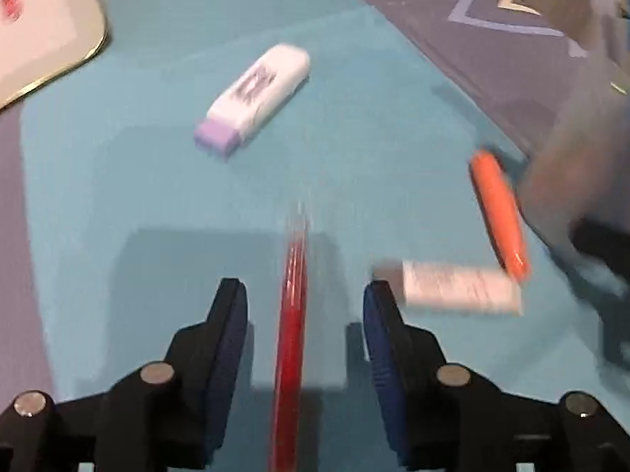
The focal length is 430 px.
Would you be wrong to say the cup is in neither the centre nor the left of the picture? No
Say the cup is blown rightward. Does it drift toward the edge or the middle of the image? The edge
Towing the cup and the white-and-purple correction tape away from the lens together, is the white-and-purple correction tape the trailing one? No
If depth keying removed only the more distant of the white-and-purple correction tape and the cup, would the cup disappear from the picture? No
